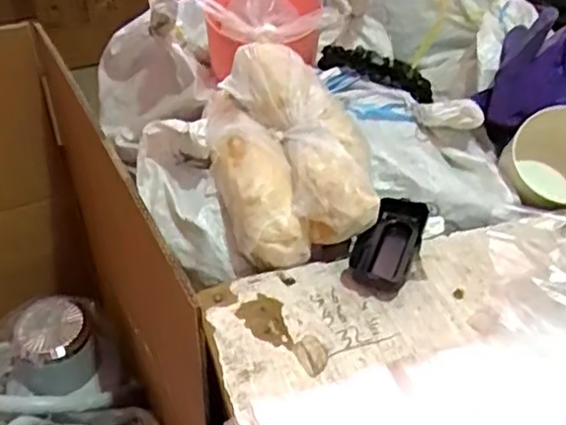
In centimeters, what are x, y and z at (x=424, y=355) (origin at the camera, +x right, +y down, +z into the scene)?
(11.3, 11.5, 53.5)

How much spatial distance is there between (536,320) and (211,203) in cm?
30.4

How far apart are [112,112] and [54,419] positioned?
1.394 feet

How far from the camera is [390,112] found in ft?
2.295

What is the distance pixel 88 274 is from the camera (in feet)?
3.501

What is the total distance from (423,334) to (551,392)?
0.344 ft

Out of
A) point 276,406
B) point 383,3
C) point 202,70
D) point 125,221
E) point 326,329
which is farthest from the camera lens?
point 383,3

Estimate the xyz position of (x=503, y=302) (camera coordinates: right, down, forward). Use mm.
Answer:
(186, 77, 567)

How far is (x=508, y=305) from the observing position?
56.3 cm

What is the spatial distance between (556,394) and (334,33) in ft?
1.784

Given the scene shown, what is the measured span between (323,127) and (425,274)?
16.2 cm

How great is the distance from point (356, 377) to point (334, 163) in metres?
0.182

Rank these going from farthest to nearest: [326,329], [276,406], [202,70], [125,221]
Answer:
1. [202,70]
2. [125,221]
3. [326,329]
4. [276,406]

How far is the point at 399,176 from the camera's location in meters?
0.659

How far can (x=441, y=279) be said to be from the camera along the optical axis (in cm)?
59.7

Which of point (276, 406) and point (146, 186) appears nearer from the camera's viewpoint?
point (276, 406)

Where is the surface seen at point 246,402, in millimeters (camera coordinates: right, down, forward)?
(-27, 141, 493)

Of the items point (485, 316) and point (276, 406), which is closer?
point (276, 406)

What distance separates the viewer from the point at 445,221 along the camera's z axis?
65.6 cm

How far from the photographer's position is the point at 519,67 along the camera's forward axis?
751 mm

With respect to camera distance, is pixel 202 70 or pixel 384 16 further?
pixel 384 16

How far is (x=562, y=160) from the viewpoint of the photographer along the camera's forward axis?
71.5 cm

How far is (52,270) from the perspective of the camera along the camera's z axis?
41.09 inches
